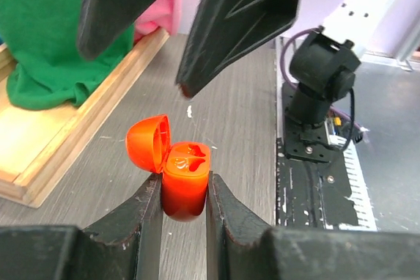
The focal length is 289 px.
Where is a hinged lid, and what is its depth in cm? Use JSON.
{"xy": [147, 140], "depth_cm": 12.0}
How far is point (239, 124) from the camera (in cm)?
48.9
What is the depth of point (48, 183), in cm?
36.5
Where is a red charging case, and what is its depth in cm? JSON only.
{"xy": [185, 181], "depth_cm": 11.8}
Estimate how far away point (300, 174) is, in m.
0.424
